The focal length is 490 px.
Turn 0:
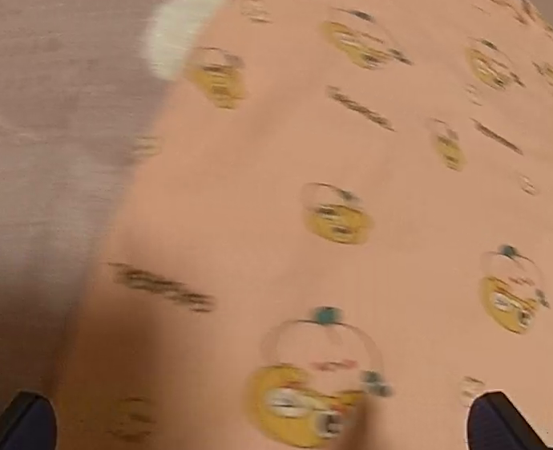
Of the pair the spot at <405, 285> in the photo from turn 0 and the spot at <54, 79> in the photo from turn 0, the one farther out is the spot at <405, 285> in the photo from turn 0.
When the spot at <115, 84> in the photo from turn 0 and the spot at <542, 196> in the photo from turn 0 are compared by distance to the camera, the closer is the spot at <115, 84> in the photo from turn 0.
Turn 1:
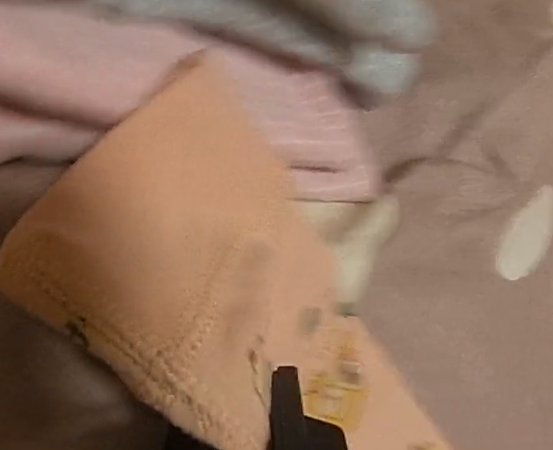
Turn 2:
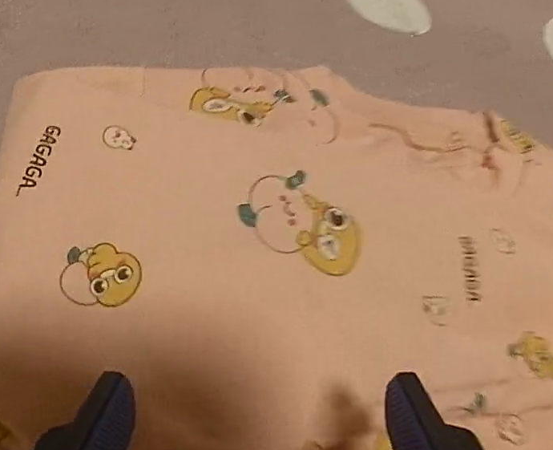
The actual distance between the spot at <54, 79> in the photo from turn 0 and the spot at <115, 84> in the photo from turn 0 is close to 2 cm.
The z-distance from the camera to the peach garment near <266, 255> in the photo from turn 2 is 17 cm.
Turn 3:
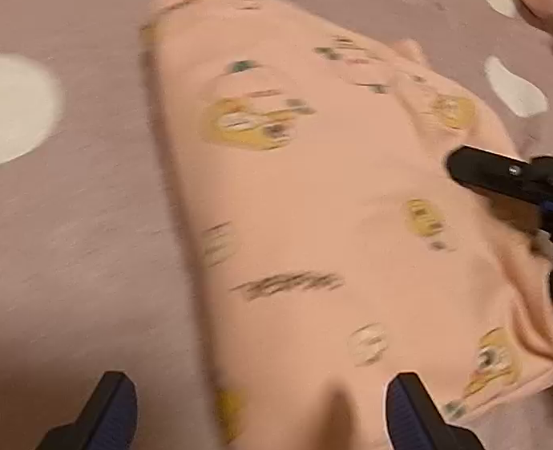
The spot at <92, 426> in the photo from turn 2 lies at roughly 9 cm from the camera.
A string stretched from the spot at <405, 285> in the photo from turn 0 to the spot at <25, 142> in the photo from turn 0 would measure 14 cm.
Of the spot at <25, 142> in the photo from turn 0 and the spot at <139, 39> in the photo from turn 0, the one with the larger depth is the spot at <139, 39> in the photo from turn 0.
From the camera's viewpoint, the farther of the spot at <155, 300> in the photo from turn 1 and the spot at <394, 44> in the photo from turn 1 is the spot at <394, 44> in the photo from turn 1.
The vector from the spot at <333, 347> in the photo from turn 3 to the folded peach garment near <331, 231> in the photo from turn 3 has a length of 4 cm.
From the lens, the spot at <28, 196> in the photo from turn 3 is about 16 cm away.
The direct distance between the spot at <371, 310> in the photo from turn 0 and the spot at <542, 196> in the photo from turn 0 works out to 15 cm.
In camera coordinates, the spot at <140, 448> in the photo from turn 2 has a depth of 12 cm.
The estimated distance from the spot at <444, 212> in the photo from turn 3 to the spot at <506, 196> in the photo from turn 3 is 5 cm.
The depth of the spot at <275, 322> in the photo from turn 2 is 15 cm.
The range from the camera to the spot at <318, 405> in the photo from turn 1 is 15 cm.
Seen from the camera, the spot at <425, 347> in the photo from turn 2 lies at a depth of 16 cm.
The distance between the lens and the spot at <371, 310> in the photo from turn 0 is 16 cm.
